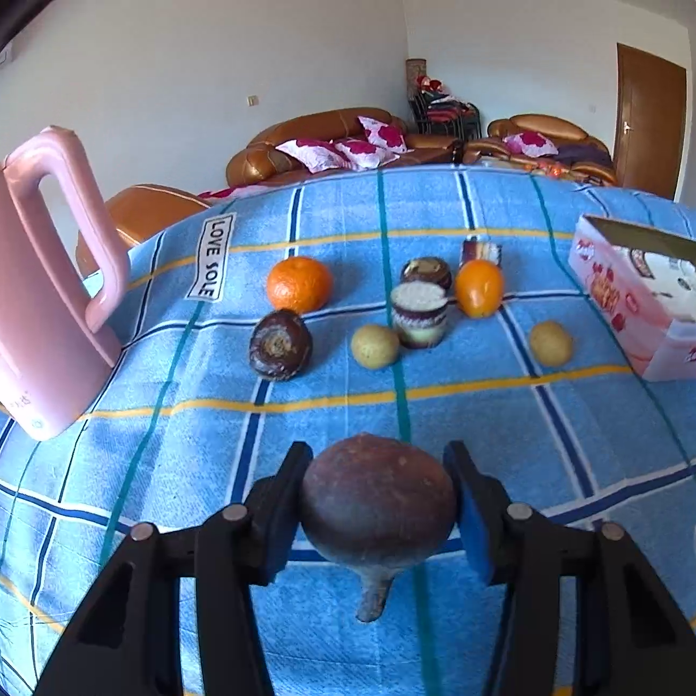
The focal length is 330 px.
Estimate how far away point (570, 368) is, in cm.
17.1
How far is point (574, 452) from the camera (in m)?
0.131
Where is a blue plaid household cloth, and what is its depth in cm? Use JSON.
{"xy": [578, 440], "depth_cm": 13.5}
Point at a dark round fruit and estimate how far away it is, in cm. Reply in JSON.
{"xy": [280, 344], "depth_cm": 17.9}
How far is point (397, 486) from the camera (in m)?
0.081
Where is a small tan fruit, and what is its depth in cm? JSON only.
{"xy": [373, 344], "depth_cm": 17.6}
